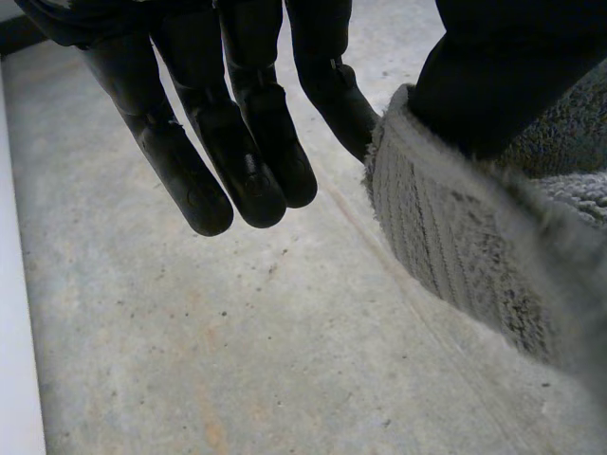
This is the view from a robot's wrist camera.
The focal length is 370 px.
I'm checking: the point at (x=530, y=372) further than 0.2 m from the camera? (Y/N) Y.
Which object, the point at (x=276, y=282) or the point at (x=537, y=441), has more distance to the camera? The point at (x=276, y=282).
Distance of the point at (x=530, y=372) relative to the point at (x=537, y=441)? 0.084 m.
